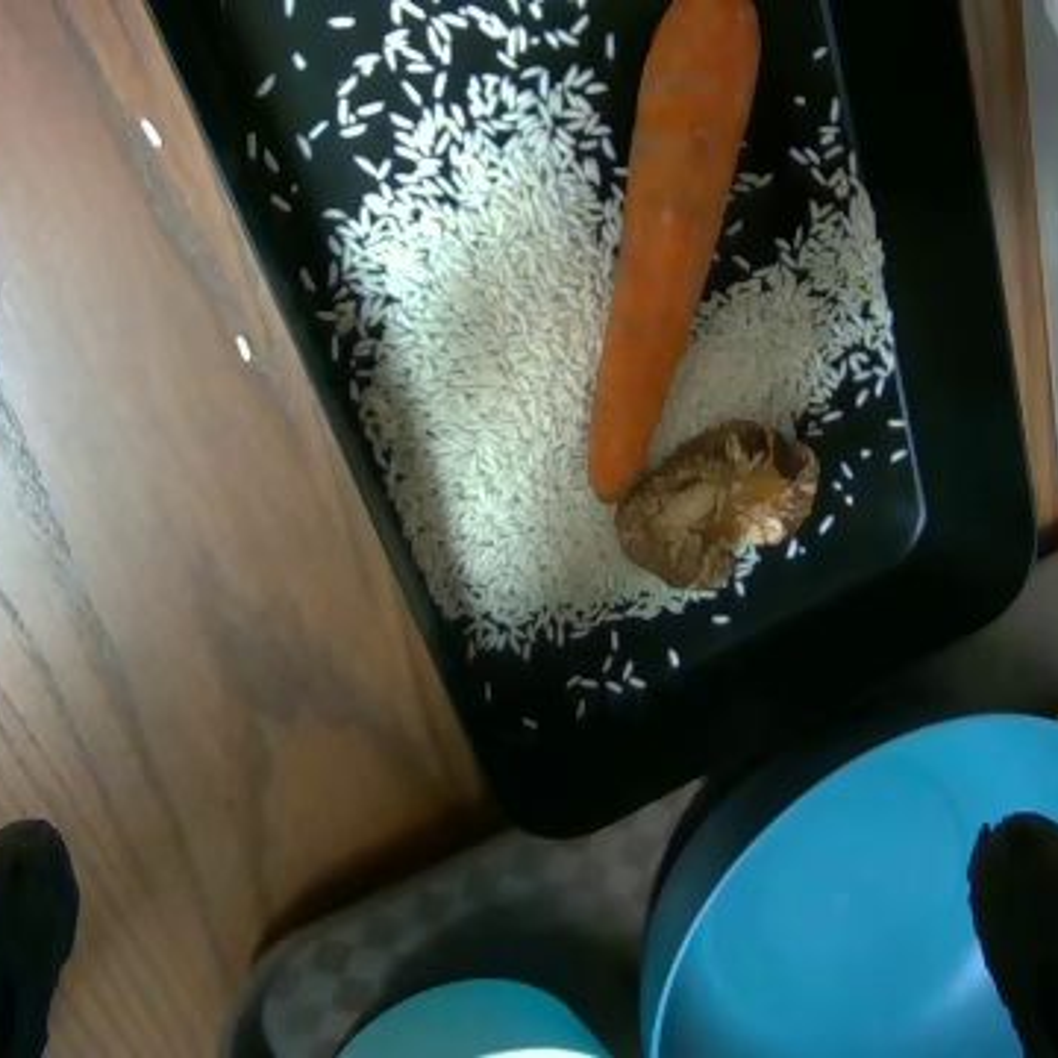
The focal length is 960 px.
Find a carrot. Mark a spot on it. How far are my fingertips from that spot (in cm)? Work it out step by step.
Where the fingertips would meet: at (518, 870), depth ≈ 9.5 cm
Carrot: at (706, 48), depth ≈ 23.4 cm
Ahead = object depth - fingertip depth = 23.4 - 9.5 = 13.9 cm
Right of the fingertips ≈ 4.5 cm
Down from the fingertips ≈ -15.3 cm
Straight-line distance = √(ahead² + right² + down²) = √(13.9² + 4.5² + (-15.3)²) = 21.2 cm
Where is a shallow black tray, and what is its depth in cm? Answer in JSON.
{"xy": [903, 577], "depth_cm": 32.9}
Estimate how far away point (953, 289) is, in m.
0.282
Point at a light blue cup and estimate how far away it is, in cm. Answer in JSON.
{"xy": [439, 1015], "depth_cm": 30.1}
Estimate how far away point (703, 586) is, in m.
0.289
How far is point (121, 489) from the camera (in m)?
0.249
